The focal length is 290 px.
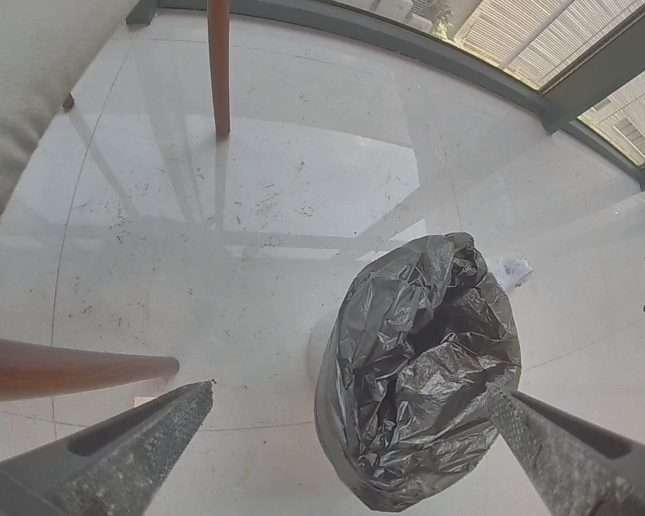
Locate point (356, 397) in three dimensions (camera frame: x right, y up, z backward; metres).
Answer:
(0.027, -0.116, -0.226)

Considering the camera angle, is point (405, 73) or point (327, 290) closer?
point (327, 290)

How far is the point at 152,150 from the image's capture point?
0.471m

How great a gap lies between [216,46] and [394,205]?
1.453 feet

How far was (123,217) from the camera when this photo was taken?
0.430 metres

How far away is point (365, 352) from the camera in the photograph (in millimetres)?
232

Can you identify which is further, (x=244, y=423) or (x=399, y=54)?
(x=399, y=54)

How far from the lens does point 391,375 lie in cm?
23.4

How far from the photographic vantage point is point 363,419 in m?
0.223

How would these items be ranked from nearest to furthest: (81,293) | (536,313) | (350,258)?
(81,293)
(350,258)
(536,313)

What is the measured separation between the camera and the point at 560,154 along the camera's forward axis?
948mm

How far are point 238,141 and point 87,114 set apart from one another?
12.57 inches

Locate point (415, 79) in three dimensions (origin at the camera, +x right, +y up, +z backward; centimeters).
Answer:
(27.3, 52.9, -74.7)

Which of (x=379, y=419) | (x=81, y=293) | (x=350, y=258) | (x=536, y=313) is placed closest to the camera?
(x=379, y=419)

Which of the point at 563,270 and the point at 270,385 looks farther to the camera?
the point at 563,270

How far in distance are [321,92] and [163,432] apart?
0.706m

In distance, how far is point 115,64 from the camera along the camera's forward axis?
48.1 cm

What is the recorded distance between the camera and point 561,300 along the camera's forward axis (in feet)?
2.345

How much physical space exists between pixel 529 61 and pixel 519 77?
0.086 meters

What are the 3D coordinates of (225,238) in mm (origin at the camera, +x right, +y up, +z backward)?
(-164, 33, -476)

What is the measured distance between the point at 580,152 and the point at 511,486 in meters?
1.442

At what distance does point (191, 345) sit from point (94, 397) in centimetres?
17.7

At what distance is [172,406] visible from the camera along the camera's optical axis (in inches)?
3.01
